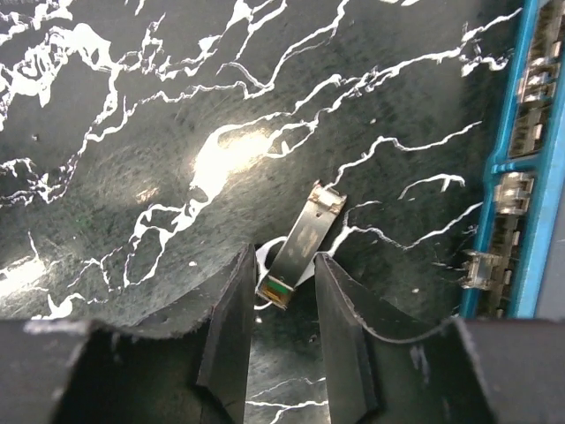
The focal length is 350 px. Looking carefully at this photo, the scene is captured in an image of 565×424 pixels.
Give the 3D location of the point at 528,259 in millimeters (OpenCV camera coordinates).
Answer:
(75, 13, 105)

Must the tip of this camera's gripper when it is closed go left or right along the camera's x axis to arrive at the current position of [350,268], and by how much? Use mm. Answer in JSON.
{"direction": "right", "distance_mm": 30}

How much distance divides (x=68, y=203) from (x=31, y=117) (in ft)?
0.146

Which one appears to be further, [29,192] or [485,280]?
[29,192]

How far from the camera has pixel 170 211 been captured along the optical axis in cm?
15.7

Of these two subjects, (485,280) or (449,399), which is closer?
(449,399)

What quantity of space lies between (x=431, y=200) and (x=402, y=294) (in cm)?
4.3

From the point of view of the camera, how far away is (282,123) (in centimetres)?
15.2

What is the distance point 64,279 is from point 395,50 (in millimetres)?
183

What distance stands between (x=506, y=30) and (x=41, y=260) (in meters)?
0.232

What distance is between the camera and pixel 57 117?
0.160m

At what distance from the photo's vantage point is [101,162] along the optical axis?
0.522 ft

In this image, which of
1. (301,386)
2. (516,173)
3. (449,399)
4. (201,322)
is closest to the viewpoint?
(449,399)

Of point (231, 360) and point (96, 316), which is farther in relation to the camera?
point (96, 316)

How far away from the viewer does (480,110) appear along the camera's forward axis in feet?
0.476

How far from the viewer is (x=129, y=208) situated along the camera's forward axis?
0.159m

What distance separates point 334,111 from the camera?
0.150m

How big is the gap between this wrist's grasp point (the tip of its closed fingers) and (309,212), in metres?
0.024

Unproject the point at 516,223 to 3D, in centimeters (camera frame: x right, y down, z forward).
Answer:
(8.0, 0.3, 11.8)

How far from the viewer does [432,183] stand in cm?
14.8

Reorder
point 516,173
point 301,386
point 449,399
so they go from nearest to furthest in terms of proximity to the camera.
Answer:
point 449,399, point 516,173, point 301,386

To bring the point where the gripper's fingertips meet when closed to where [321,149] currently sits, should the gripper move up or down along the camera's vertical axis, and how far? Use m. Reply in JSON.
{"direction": "up", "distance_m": 0.048}

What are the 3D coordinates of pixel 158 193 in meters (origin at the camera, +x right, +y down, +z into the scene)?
(-0.058, -0.010, 0.158)

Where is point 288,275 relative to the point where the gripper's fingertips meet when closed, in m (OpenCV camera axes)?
(0.003, 0.007, 0.005)

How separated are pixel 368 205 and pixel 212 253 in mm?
73

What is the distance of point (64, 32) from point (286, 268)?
5.88 inches

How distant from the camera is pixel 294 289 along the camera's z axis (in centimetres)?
15.4
